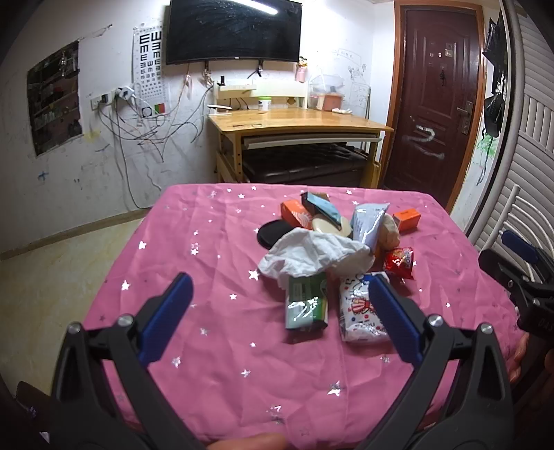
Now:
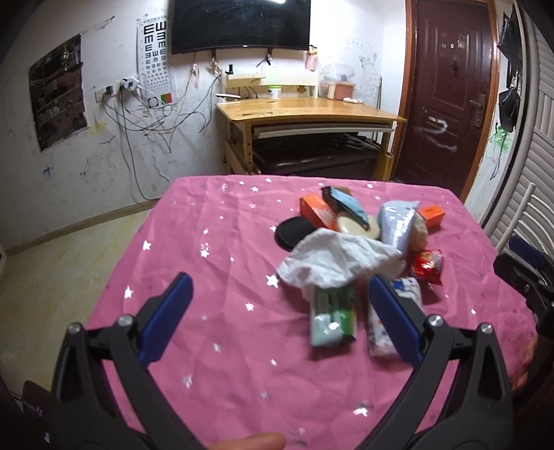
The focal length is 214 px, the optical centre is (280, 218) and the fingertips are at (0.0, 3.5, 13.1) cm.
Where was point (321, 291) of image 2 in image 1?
[295, 281]
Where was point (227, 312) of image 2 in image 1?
[214, 301]
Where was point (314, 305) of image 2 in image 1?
[289, 293]
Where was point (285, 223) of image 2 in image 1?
[267, 226]
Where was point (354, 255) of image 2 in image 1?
[323, 249]
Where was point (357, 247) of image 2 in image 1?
[327, 242]
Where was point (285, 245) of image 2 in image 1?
[266, 244]
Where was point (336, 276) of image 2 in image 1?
[308, 267]
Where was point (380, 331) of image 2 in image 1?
[350, 318]
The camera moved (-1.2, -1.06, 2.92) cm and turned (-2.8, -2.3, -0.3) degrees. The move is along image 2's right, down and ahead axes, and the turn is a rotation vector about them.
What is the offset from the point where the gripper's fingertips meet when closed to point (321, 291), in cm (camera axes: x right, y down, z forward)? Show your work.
In image 1: (295, 281)
Lens distortion: too large to triangulate
Estimated depth ≈ 16.6 cm
Right of the camera ≈ 3.4 cm
Down from the camera ≈ 6.0 cm
From the fingertips = (right, down, depth) - fingertips = (3.4, 6.0, 16.6) - (0.0, 3.5, 13.1) = (3.4, 2.5, 3.5) cm
If I closed now, would that point be between the fingertips? no
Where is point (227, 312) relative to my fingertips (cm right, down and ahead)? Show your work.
In image 1: (214, 301)
Lens distortion: small
Without the rotation = (214, 301) rotated by (2.8, 2.3, 0.3) degrees = (224, 288)
Parallax in y = 288 - 312 = -24 px
Pixels from centre = 288 - 218 = 70 px
Depth = (focal length * move down - pixels from centre * move ahead) / parallax = (214 * (-1.06) - 70 * 2.92) / (-24) = (-226.84 - 204.4) / (-24) = -431.24 / (-24) = 18.0 cm
Right of the camera ≈ -4.9 cm
Down from the camera ≈ 8.6 cm
From the fingertips = (right, down, depth) - fingertips = (-4.9, 8.6, 18.0) - (0.0, 3.5, 13.1) = (-4.9, 5.1, 4.9) cm
If I closed now, would that point be between the fingertips? no
